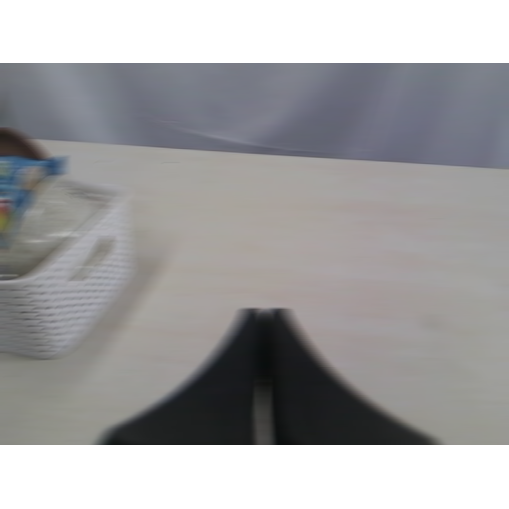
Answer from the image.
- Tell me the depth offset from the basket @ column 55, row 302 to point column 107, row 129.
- Around 70.8 cm
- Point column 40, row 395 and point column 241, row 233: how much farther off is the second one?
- Around 18.3 cm
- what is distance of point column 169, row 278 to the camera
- Around 41.2 cm
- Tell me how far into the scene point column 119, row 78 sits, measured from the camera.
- Around 92.6 cm
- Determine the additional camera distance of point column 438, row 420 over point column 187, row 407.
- Around 22.2 cm
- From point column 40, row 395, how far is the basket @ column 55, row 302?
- Around 7.1 cm
